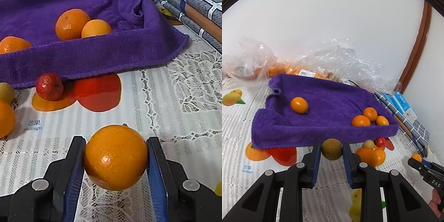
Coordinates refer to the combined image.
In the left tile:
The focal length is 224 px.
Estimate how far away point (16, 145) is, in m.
0.162
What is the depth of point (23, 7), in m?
0.348
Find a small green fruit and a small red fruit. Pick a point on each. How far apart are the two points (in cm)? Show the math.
Small green fruit: pixel (2, 92), depth: about 18.1 cm
Small red fruit: pixel (49, 87), depth: about 18.5 cm
Gap in the image plane: about 4.5 cm
Depth gap = 18.5 - 18.1 = 0.4 cm
Straight-line distance = sqrt(gap in the image plane^2 + depth gap^2) = sqrt(4.5^2 + 0.4^2) = 4.5 cm
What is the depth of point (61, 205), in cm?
7.0
